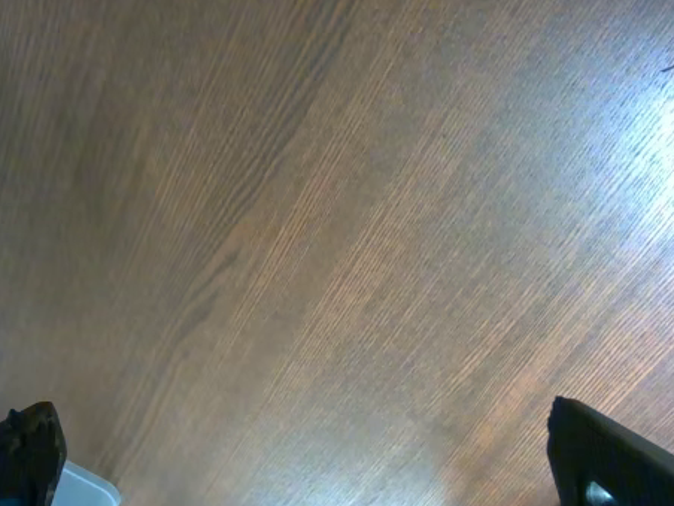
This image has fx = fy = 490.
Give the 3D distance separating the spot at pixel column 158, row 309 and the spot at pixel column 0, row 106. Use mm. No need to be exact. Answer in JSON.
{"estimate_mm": 187}

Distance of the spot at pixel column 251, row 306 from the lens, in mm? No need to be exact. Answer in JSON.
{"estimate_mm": 358}

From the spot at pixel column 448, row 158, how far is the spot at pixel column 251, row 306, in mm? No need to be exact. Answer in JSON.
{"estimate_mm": 173}

